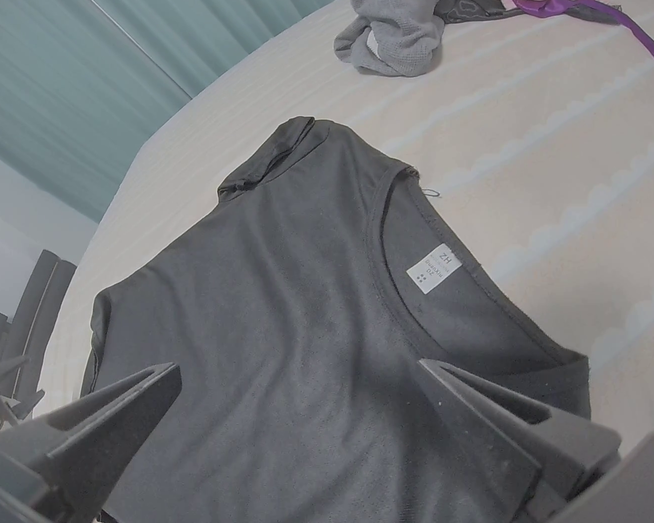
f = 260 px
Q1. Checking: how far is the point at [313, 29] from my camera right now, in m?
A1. I'd estimate 0.611 m.

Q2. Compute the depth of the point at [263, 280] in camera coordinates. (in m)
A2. Roughly 0.230 m.

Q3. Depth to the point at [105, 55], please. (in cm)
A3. The depth is 84.1 cm.

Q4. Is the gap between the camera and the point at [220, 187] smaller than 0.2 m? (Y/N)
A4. N

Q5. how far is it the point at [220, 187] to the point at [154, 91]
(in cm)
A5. The distance is about 149.2 cm.

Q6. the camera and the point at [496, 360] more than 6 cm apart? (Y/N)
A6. Y

